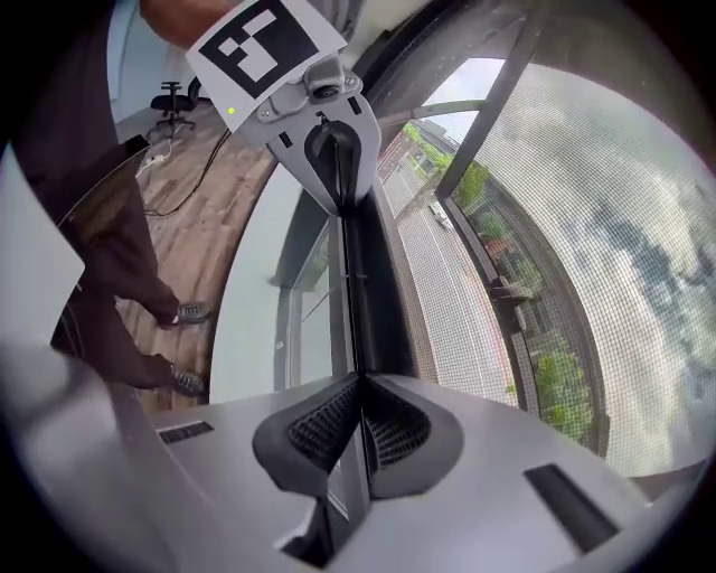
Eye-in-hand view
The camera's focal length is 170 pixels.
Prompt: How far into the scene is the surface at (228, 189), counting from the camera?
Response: Roughly 116 centimeters

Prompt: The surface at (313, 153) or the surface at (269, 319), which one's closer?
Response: The surface at (313, 153)

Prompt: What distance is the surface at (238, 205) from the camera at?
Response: Roughly 116 centimeters

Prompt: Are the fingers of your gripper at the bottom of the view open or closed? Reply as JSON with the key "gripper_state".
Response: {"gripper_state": "closed"}

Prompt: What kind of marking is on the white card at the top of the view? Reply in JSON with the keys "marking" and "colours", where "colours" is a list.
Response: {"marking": "square fiducial marker", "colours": ["black", "white"]}

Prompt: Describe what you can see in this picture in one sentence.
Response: A fisheye view shows two grey grippers with black fingers by a dark-framed window with a mesh screen, with a street, greenery and cloudy sky outside, and a person standing on a wood-look floor with an office chair in the background.

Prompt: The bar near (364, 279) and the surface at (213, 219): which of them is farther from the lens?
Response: The surface at (213, 219)

